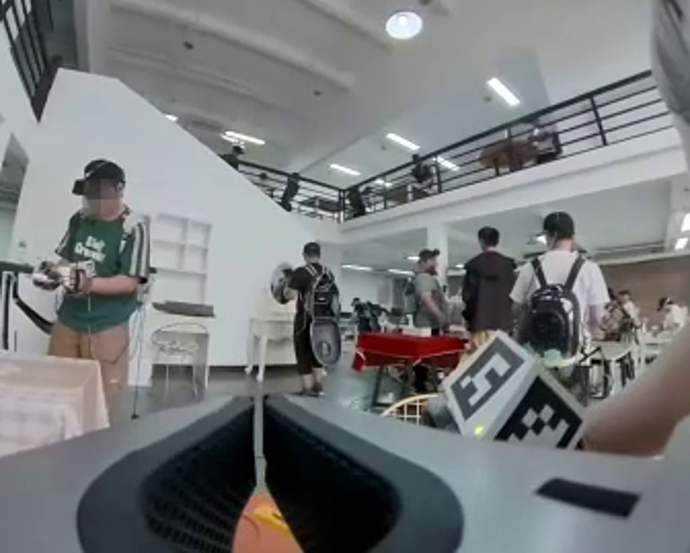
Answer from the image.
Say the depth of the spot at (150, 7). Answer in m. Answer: That's 3.29m.
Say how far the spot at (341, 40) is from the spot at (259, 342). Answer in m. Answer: Just about 5.67m.
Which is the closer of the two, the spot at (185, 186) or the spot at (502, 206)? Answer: The closer one is the spot at (185, 186).
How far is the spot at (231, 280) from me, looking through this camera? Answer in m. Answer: The spot at (231, 280) sits about 3.85m away.
